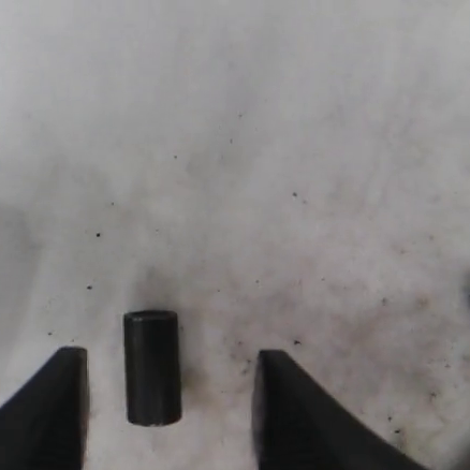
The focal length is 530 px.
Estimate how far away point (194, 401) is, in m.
0.18
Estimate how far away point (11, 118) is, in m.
0.19
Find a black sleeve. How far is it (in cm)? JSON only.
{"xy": [151, 368], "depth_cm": 16.6}
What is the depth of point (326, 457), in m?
0.07
